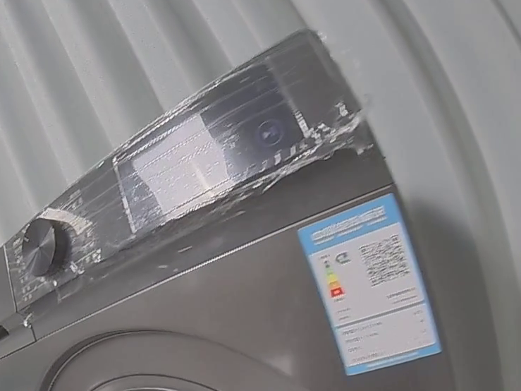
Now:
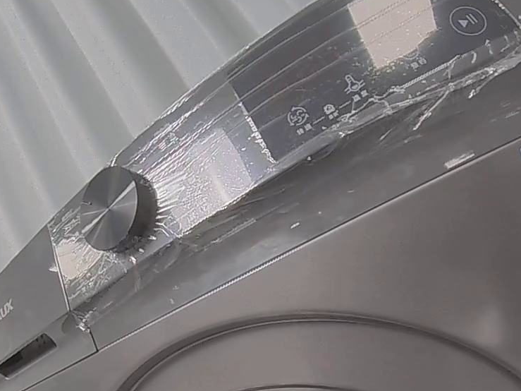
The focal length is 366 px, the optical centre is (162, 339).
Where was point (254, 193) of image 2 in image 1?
[128, 248]
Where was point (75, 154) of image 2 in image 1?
[51, 147]
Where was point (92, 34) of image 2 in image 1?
[72, 34]
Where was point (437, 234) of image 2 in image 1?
[242, 285]
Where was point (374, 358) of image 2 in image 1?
[207, 363]
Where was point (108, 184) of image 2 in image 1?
[38, 229]
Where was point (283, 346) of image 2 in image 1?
[152, 349]
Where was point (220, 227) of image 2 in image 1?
[109, 266]
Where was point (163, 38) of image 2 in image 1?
[137, 44]
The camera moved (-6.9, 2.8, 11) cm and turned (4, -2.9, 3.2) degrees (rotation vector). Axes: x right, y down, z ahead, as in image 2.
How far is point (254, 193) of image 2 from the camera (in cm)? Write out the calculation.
Match in image 1: (128, 248)
Lens distortion: too large to triangulate
Depth by eye ≈ 19.4 cm
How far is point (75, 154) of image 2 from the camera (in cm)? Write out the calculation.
Match in image 1: (51, 147)
Lens distortion: too large to triangulate
Depth by eye ≈ 92.3 cm
